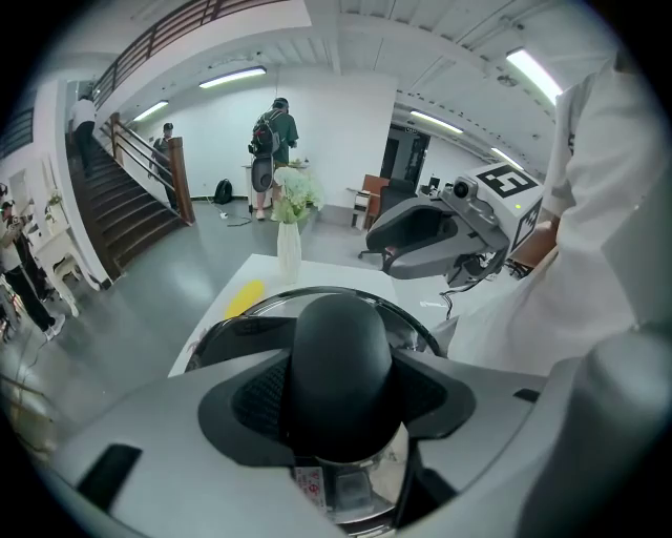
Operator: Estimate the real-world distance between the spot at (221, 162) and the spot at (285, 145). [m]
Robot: 1.904 metres
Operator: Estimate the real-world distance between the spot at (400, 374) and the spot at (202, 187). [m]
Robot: 4.412 metres
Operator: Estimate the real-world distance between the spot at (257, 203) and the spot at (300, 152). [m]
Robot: 1.169 metres
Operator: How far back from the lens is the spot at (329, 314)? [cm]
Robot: 10.4 centimetres
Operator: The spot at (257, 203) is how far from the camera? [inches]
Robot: 89.4 inches
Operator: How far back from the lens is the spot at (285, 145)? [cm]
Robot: 163.4 centimetres
